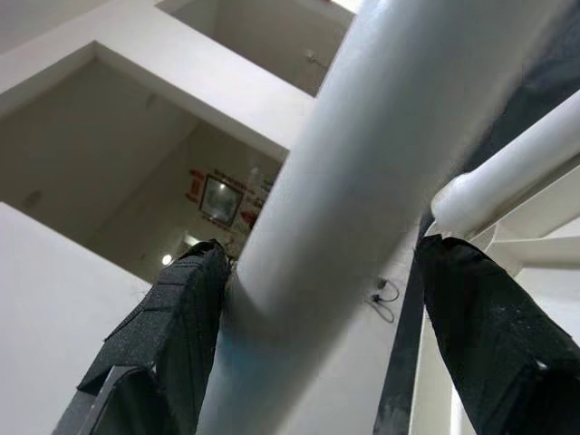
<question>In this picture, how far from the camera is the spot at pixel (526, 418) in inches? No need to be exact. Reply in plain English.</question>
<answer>The spot at pixel (526, 418) lies at roughly 2 in from the camera.</answer>
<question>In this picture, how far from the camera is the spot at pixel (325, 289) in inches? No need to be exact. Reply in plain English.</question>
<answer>The spot at pixel (325, 289) lies at roughly 3 in from the camera.</answer>
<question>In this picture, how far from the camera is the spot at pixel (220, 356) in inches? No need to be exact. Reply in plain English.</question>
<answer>The spot at pixel (220, 356) lies at roughly 4 in from the camera.</answer>
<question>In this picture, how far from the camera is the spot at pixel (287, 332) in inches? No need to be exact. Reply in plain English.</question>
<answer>The spot at pixel (287, 332) lies at roughly 3 in from the camera.</answer>
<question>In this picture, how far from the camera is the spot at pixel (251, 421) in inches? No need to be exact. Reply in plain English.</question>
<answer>The spot at pixel (251, 421) lies at roughly 4 in from the camera.</answer>
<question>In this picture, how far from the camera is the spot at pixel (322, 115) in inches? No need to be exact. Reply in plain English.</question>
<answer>The spot at pixel (322, 115) lies at roughly 3 in from the camera.</answer>
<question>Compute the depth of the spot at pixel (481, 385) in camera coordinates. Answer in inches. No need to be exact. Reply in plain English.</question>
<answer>Relative to the camera, the spot at pixel (481, 385) sits at a depth of 3 in.</answer>
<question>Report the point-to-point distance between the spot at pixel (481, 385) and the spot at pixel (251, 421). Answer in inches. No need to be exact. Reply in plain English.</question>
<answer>Straight-line distance, the spot at pixel (481, 385) to the spot at pixel (251, 421): 2 in.</answer>
